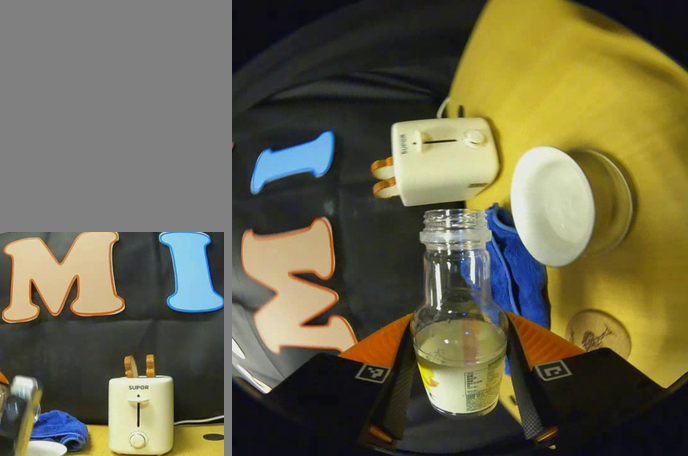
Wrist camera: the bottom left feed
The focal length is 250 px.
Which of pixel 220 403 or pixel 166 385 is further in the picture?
pixel 220 403

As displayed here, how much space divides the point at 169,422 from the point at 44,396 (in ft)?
1.437

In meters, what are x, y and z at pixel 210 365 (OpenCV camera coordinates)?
(0.272, 0.062, 0.617)

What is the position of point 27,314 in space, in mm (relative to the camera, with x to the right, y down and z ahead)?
(-254, -106, 690)

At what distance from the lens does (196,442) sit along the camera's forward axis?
0.472m

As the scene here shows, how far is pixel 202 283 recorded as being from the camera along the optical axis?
63.6 cm

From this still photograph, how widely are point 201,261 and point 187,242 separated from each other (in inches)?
3.30

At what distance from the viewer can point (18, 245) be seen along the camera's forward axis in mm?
706

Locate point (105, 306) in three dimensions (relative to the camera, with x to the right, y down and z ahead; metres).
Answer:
(-0.020, -0.120, 0.669)

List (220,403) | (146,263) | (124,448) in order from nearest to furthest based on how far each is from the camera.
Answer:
(124,448) < (220,403) < (146,263)

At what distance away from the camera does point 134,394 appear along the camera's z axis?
0.424 metres

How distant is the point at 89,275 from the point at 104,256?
0.081m

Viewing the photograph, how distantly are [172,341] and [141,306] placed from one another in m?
0.139

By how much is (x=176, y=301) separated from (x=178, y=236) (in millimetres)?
255

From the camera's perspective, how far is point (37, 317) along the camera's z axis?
689mm

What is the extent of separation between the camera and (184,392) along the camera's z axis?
0.634 metres

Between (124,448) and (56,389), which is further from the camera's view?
(56,389)

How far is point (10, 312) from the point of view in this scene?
699 mm

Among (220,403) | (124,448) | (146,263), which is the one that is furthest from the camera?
(146,263)

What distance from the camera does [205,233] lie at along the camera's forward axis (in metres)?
0.652

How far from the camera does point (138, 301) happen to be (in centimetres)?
66.2

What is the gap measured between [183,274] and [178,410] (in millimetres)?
445

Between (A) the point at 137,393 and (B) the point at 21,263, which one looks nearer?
(A) the point at 137,393
